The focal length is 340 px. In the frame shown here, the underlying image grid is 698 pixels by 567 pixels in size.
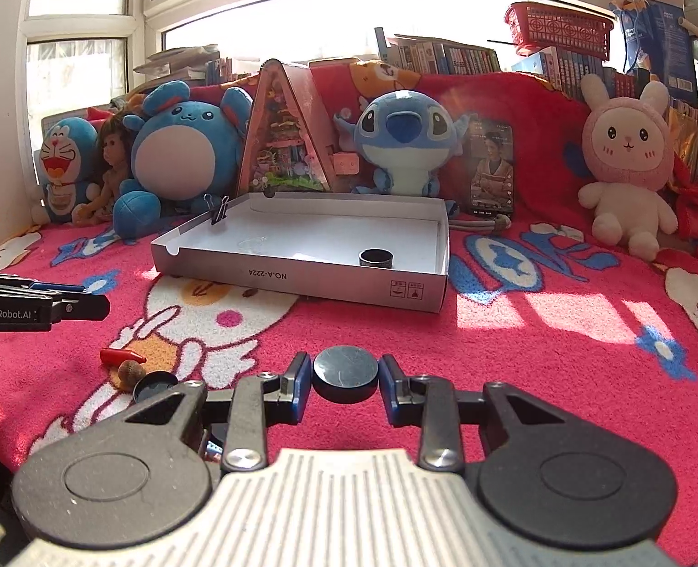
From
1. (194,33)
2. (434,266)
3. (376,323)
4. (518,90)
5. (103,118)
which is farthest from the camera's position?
(194,33)

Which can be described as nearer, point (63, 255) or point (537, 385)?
point (537, 385)

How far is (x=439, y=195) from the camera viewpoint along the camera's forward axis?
1.705 ft

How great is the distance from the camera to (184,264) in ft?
1.041

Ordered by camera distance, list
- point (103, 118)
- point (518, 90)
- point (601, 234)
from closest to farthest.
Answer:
point (601, 234), point (518, 90), point (103, 118)

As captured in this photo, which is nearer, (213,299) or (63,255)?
(213,299)

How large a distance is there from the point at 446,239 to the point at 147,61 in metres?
0.739

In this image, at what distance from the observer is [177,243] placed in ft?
1.182

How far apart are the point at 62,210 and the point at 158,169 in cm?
34.4

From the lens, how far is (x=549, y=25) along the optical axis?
39.6 cm

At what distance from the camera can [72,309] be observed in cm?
15.5

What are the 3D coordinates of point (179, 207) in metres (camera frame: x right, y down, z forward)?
(-0.295, -0.131, 0.530)

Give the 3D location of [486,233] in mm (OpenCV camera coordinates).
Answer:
(183, -67, 427)

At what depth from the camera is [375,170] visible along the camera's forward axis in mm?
488

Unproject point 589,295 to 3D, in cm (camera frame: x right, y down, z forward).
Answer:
(24.2, 1.3, 28.1)

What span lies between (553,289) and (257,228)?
1.209ft

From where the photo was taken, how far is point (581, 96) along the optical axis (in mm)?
434

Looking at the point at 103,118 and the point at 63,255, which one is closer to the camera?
the point at 63,255

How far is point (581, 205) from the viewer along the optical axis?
17.50 inches

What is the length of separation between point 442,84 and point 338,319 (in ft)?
1.515

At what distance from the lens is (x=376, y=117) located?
0.429m

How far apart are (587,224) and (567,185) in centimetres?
8.0

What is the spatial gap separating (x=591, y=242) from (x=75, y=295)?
567 millimetres
